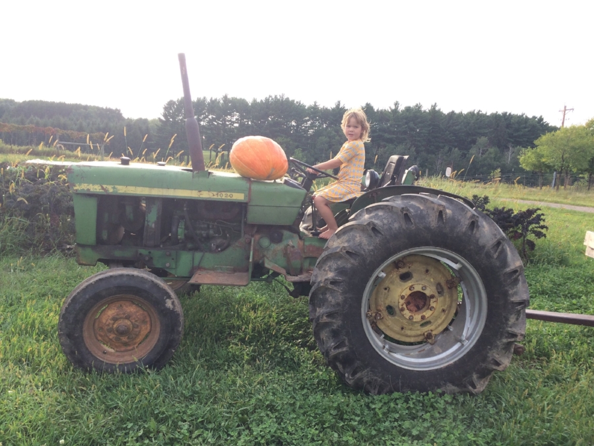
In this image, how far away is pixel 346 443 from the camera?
2086mm

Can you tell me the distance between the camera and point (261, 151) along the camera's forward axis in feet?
9.78

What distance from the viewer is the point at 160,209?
3.01 metres

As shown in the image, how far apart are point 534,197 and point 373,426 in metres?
17.4

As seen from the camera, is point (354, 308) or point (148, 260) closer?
point (354, 308)

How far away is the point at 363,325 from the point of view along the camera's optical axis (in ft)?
8.07

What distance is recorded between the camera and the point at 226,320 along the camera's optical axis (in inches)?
136

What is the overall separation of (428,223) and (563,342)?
1896mm

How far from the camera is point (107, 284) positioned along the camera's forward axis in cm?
255

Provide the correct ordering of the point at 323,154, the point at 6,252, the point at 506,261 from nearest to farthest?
the point at 506,261 → the point at 6,252 → the point at 323,154

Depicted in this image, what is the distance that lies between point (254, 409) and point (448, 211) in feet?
5.54

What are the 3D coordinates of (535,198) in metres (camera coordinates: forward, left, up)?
(16.45, -9.93, 1.02)

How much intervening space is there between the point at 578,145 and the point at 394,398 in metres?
30.2

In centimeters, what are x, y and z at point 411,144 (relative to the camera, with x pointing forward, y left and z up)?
(3083, -893, 613)

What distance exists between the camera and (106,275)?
2570mm

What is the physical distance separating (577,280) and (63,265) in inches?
251

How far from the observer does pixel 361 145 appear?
3.57 meters

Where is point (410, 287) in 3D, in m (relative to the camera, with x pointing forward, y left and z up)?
(2.70, -0.78, -0.44)

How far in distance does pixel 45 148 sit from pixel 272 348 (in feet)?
41.6

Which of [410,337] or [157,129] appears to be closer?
[410,337]

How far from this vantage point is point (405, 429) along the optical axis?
220cm

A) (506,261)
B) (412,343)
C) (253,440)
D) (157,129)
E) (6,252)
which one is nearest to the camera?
(253,440)
